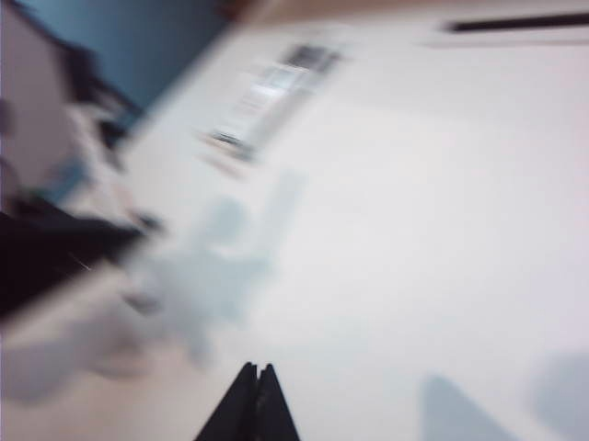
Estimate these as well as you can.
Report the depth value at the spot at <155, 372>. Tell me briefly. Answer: 326 mm from the camera.
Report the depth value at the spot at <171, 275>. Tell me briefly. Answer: 405 mm from the camera.
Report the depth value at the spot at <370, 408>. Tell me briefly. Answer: 207 mm from the camera.
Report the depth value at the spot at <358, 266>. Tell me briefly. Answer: 267 mm from the camera.
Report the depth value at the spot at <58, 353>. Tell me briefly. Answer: 446 mm from the camera.
